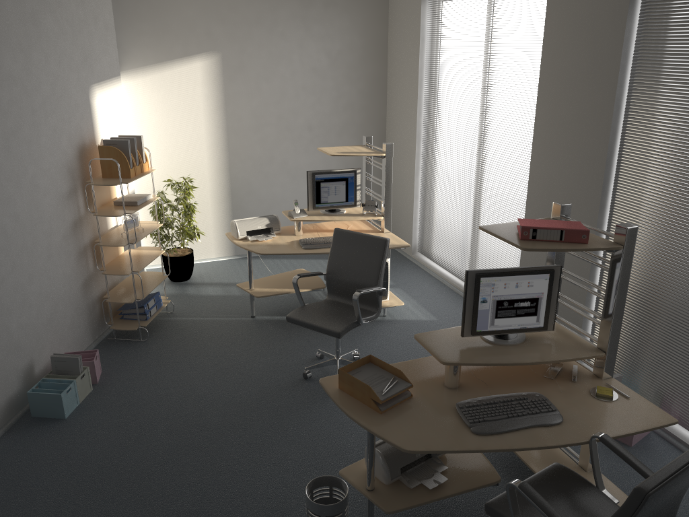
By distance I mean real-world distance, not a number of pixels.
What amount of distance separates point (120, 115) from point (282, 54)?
6.71 feet

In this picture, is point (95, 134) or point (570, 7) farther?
point (95, 134)

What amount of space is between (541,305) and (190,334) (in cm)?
320

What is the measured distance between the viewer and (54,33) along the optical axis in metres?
4.36

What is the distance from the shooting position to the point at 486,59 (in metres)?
5.48

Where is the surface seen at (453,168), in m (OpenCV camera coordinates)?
(1.11, -0.91, 6.07)

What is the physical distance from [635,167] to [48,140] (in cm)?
409

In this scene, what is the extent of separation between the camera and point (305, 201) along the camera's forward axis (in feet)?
23.7

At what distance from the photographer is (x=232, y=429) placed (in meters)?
3.95

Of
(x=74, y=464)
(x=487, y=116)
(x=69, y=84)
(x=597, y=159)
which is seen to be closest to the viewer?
(x=74, y=464)

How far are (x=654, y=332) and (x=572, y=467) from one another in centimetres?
117

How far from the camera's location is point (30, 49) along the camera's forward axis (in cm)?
409

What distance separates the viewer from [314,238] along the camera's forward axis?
17.6 ft

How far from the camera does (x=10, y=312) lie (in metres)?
3.98

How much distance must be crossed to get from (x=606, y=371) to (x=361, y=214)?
9.68 ft

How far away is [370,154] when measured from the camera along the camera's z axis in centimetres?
533

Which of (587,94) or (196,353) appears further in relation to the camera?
(196,353)

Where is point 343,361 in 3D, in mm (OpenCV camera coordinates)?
(-8, 790, 4593)

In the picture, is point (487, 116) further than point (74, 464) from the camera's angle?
Yes

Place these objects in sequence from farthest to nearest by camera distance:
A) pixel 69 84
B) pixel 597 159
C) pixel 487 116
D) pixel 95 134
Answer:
1. pixel 487 116
2. pixel 95 134
3. pixel 69 84
4. pixel 597 159

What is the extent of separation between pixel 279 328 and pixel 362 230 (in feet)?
3.99

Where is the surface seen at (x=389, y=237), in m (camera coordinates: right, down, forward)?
(0.41, -0.19, 5.48)

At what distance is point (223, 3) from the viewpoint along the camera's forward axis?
20.4 feet
